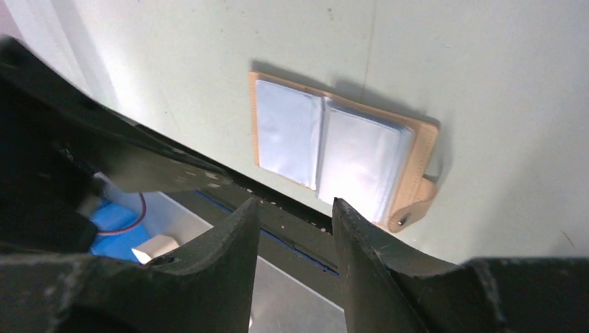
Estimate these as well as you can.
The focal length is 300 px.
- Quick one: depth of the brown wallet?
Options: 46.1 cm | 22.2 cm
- 22.2 cm
